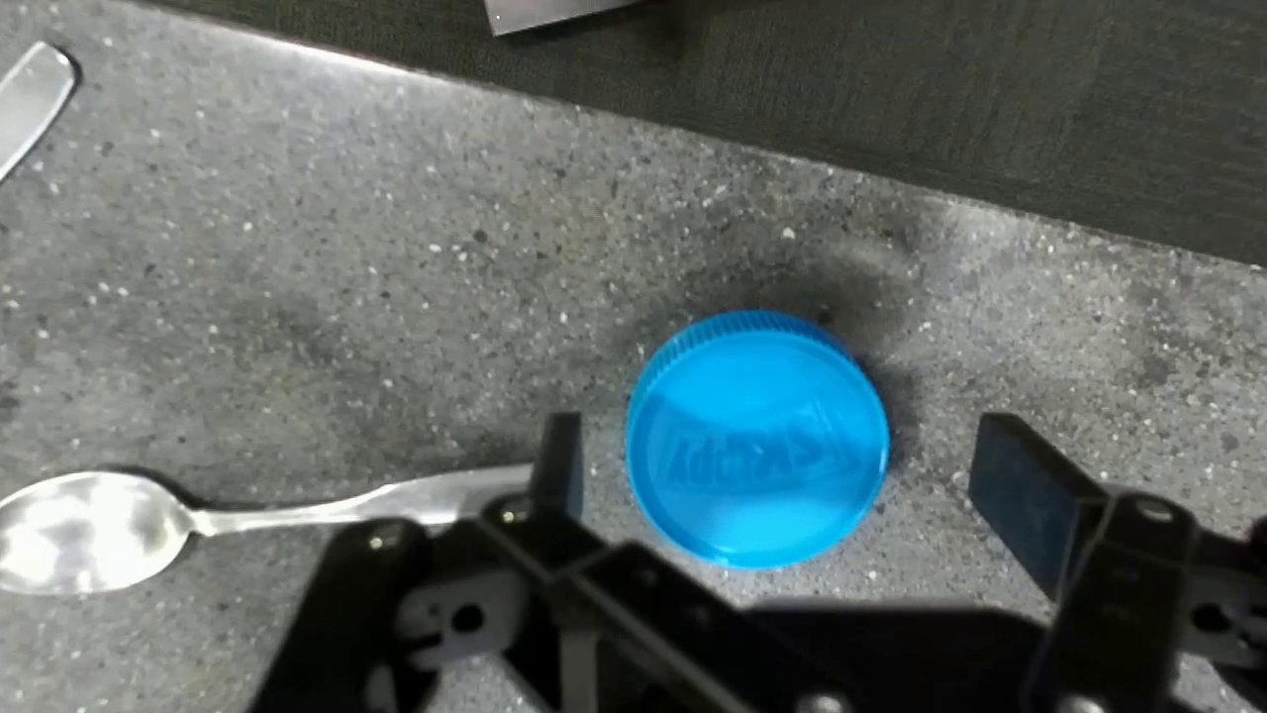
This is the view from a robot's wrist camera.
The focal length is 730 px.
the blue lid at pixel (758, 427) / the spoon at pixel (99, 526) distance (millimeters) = 191
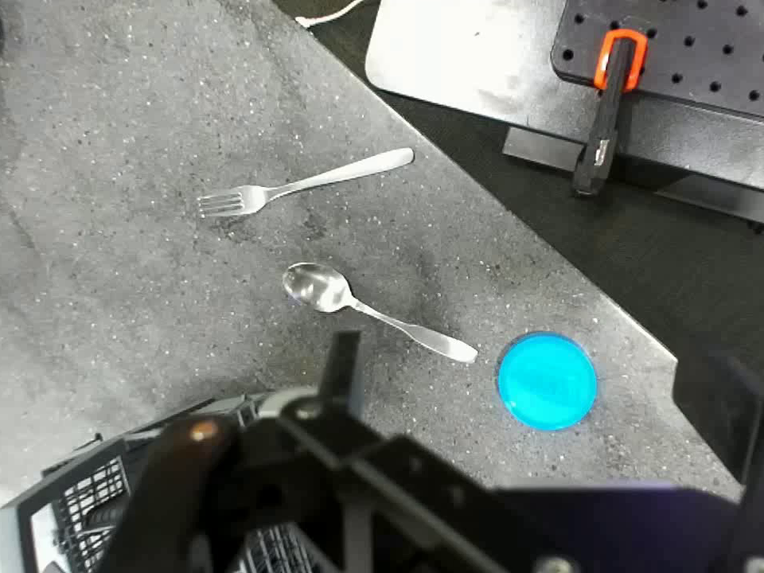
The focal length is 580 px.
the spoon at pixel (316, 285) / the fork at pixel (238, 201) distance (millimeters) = 102
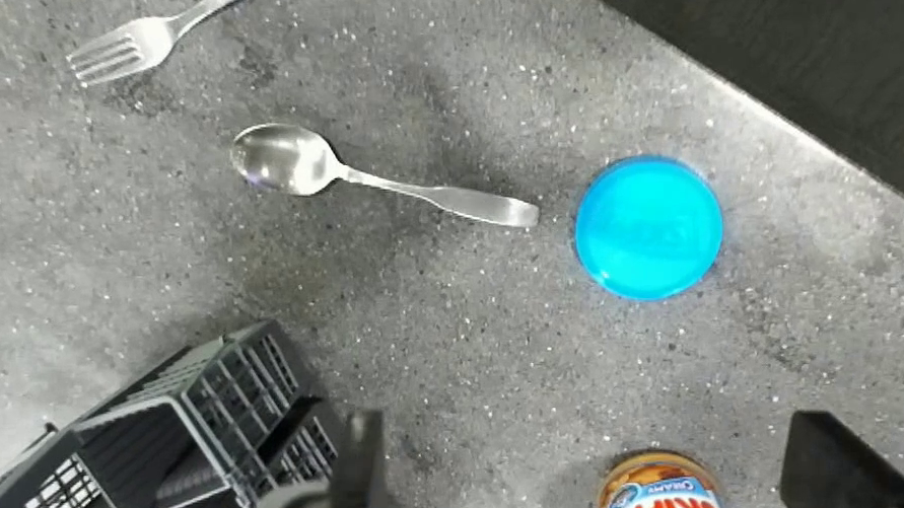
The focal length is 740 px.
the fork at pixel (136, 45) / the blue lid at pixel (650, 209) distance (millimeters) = 289
